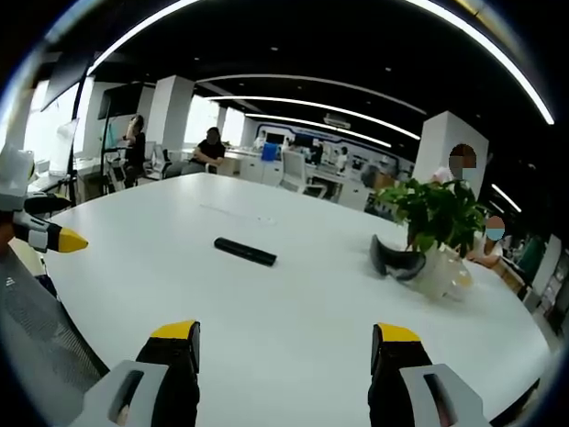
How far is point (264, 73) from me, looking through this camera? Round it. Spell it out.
three hundred four centimetres
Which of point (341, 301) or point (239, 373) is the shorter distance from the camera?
point (239, 373)
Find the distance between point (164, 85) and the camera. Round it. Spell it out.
two hundred seventy-three centimetres
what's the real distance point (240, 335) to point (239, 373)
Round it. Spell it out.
six centimetres
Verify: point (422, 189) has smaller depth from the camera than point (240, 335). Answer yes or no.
no
